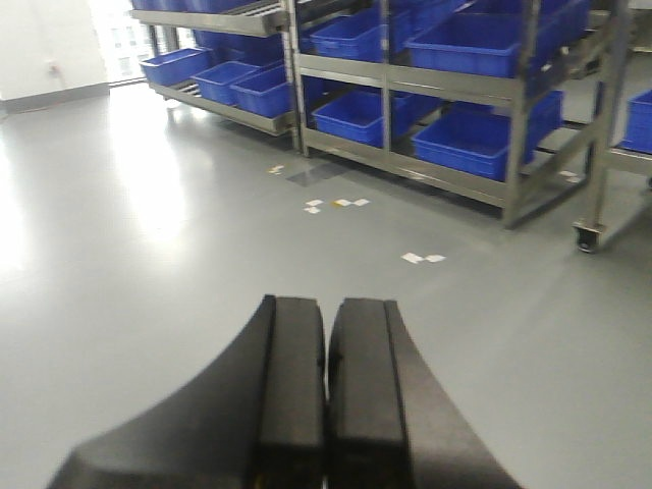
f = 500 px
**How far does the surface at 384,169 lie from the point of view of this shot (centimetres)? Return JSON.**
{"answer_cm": 246.6}

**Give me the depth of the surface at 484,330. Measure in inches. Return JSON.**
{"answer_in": 58.8}

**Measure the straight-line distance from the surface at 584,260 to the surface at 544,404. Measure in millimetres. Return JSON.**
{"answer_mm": 761}

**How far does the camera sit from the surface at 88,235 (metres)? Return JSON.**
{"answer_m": 2.158}

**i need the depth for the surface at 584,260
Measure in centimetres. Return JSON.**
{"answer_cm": 181.1}

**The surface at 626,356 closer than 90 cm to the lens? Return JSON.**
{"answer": false}

